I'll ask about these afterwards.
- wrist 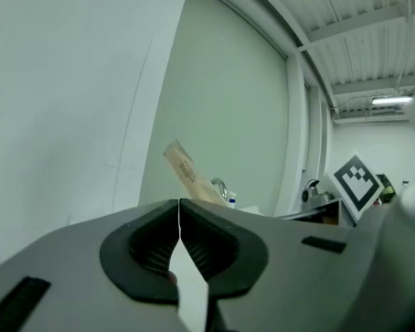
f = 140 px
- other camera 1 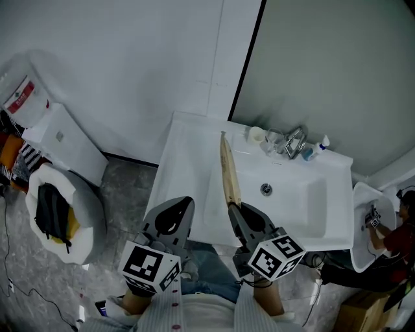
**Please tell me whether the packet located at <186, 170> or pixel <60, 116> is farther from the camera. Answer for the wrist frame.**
pixel <60, 116>

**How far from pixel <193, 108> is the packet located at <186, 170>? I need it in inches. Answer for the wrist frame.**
24.2

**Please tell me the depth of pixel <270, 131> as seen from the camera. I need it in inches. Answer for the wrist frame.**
50.6

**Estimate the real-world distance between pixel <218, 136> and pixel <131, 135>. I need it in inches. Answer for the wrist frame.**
22.1

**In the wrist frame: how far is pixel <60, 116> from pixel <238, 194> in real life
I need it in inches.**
44.4

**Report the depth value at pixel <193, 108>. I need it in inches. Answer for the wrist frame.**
28.7

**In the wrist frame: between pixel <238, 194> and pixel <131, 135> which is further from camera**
pixel <238, 194>

